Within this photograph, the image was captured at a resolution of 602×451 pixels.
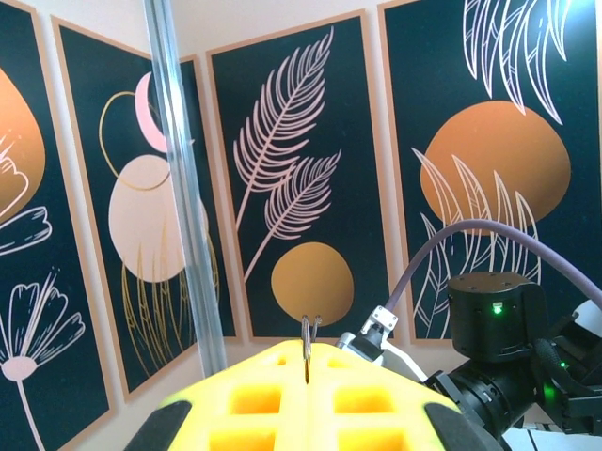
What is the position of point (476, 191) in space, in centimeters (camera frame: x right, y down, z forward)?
(31.0, -6.4, 64.8)

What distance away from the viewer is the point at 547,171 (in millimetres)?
610

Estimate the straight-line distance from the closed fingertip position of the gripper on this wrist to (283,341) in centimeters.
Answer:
75.5

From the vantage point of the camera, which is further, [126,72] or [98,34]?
[126,72]

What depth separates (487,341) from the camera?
292mm

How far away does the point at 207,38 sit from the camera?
751 millimetres

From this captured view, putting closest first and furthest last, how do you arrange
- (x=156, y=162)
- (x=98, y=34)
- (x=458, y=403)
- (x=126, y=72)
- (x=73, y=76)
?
1. (x=458, y=403)
2. (x=73, y=76)
3. (x=98, y=34)
4. (x=126, y=72)
5. (x=156, y=162)

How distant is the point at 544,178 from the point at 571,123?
93 millimetres

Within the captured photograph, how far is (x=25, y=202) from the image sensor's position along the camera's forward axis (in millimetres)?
497

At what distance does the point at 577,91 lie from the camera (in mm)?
579

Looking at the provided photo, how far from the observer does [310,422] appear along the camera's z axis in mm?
59

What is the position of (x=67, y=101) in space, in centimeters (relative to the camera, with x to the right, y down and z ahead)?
(-35.8, -19.5, 56.8)

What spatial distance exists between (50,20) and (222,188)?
395 millimetres

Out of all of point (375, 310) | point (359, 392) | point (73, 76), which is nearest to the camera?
point (359, 392)

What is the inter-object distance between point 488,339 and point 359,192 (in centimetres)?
44.8

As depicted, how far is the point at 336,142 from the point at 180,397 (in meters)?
0.677

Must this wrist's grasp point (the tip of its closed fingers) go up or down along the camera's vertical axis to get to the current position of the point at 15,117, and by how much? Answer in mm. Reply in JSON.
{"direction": "up", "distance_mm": 181}

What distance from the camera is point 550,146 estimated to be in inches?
23.72

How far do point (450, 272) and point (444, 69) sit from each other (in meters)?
0.357

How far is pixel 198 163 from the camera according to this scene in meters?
0.806

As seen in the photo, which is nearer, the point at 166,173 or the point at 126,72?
the point at 126,72

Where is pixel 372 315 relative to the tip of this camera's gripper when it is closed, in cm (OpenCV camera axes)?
(6.0, 3.9, 21.8)

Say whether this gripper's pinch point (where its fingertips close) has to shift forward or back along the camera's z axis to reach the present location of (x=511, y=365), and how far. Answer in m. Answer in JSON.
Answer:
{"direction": "forward", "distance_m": 0.209}

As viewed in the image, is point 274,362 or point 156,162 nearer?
point 274,362

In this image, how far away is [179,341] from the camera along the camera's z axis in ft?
2.548

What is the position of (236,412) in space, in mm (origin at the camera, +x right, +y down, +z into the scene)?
(-12, 37, 73)

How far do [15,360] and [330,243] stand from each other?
52.5 cm
